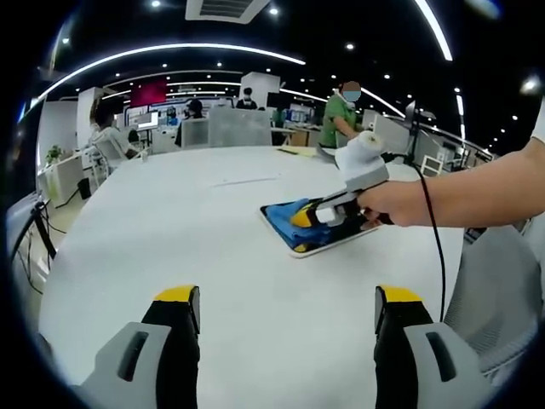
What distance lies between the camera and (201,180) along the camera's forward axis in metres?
0.518

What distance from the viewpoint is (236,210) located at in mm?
382

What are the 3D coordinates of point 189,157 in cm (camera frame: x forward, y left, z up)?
(76.8, 45.3, 24.7)

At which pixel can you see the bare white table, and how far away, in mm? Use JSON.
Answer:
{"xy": [170, 230], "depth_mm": 291}

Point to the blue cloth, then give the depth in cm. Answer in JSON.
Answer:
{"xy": [284, 216], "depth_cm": 34.4}

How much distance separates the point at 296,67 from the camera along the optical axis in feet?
14.546

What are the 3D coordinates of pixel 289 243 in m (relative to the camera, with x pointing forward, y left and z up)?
(0.300, -0.010, -0.058)

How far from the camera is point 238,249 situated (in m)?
0.278

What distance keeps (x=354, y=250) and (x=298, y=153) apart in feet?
2.675

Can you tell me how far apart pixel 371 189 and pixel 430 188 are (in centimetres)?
8.7

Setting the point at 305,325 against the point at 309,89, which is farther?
the point at 309,89

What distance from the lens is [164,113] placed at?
15.550 ft

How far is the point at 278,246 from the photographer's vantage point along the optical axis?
0.297 m

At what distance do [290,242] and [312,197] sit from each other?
218 millimetres

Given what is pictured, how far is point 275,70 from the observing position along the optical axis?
15.690ft

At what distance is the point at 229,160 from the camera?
747 mm

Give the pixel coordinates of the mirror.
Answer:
(317, 230)

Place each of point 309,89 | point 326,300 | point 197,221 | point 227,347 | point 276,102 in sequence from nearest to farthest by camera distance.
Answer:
point 227,347 → point 326,300 → point 197,221 → point 276,102 → point 309,89

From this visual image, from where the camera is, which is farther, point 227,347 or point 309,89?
point 309,89

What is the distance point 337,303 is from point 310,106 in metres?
6.711
